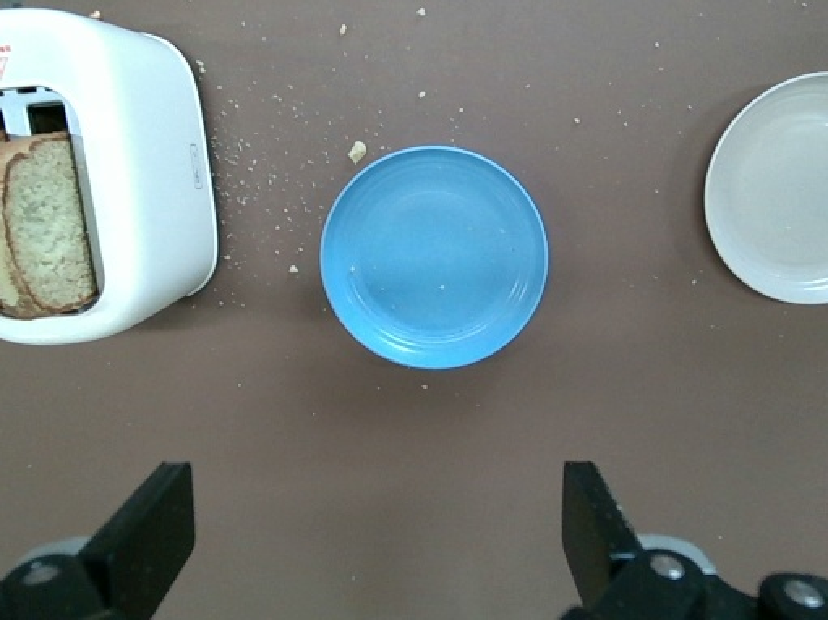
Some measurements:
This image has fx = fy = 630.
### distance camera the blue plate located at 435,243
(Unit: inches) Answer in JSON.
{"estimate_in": 22.2}

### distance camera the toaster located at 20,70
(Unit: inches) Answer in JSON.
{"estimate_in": 15.5}

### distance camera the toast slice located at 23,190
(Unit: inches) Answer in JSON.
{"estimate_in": 14.0}

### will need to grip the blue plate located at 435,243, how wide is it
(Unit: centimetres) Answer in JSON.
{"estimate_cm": 19.7}

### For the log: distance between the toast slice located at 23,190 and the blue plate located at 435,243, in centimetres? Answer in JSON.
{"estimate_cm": 31.9}

